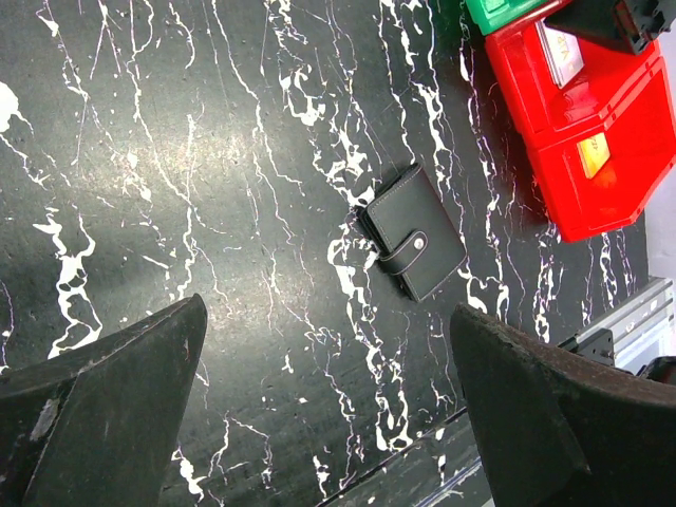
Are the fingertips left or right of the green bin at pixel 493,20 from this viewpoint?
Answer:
left
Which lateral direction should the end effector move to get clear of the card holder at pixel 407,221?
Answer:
left
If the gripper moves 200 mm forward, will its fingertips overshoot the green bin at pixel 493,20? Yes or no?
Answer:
no
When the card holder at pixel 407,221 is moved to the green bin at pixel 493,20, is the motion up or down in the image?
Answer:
up
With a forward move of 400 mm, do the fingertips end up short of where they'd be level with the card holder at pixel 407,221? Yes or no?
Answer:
no
